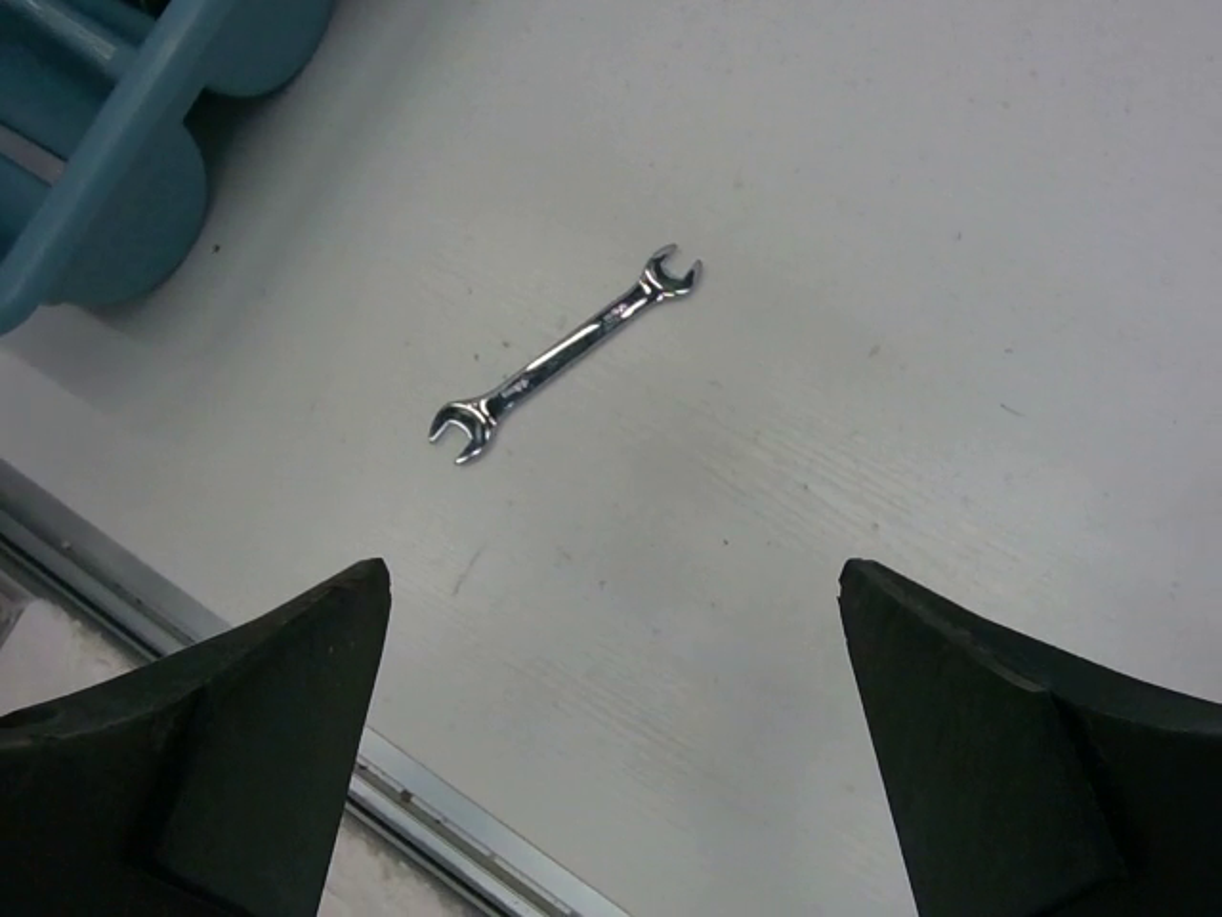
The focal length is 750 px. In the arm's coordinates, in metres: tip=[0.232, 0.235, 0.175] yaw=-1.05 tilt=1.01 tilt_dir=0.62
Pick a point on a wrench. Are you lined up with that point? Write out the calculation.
Wrench: at (478, 415)
Going straight down, the gripper lands at: (679, 581)
Gap right in the picture ≈ -0.091 m
Gap up in the picture ≈ 0.078 m
Picture right, in the arm's axes = (cos(yaw), sin(yaw)) = (cos(-1.05), sin(-1.05)) = (0.498, -0.867)
Picture up, in the arm's axes = (-sin(yaw), cos(yaw)) = (0.867, 0.498)
Move = gap right × picture right + gap up × picture up = -0.091 × (0.498, -0.867) + 0.078 × (0.867, 0.498) = (0.022, 0.118) m
Goal = tip + move = (0.232, 0.235) + (0.022, 0.118) = (0.254, 0.353) m
Distance to move = √(0.022² + 0.118²) = 0.120 m
Lined up (within 0.02 m)? 0.120 ≥ 0.02, so no
